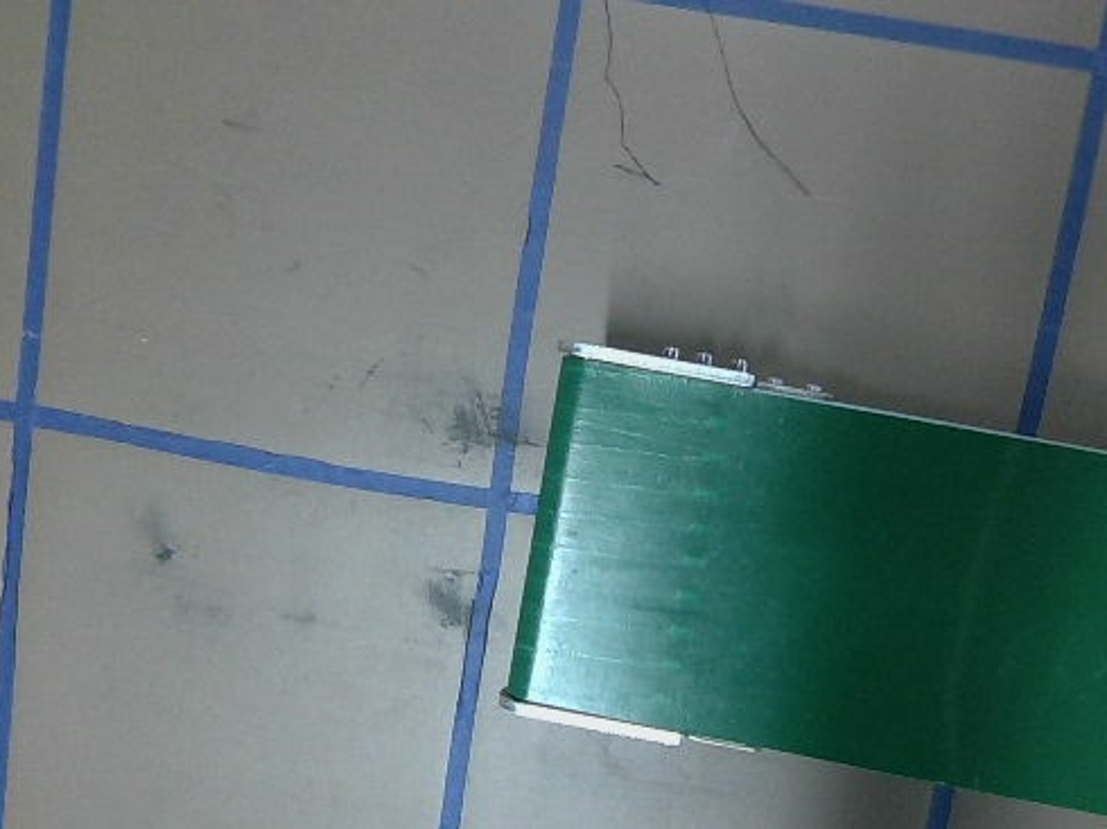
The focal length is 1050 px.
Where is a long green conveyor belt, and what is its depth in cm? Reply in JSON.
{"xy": [986, 611], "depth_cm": 42.7}
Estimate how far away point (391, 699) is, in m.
0.525
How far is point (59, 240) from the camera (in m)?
0.504
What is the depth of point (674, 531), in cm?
43.3
